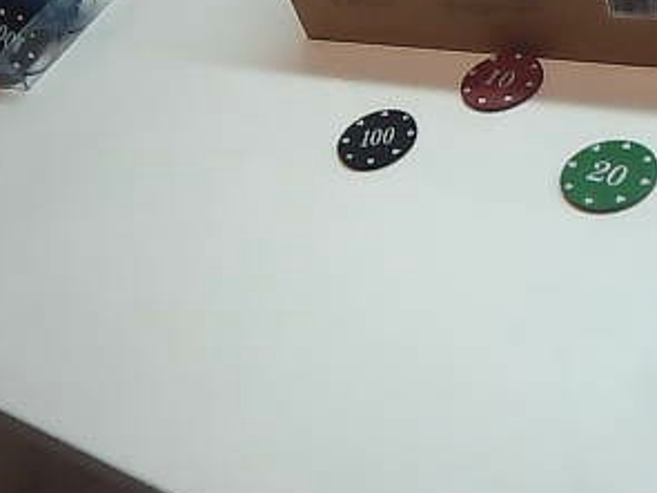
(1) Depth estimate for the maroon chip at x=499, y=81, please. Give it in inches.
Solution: 17.9
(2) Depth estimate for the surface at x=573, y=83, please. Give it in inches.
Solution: 17.3
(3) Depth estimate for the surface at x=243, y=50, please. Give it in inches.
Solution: 22.0
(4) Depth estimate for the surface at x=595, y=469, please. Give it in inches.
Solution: 12.3
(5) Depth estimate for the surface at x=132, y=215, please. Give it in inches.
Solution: 19.4
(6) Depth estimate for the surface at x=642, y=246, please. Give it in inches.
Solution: 14.4
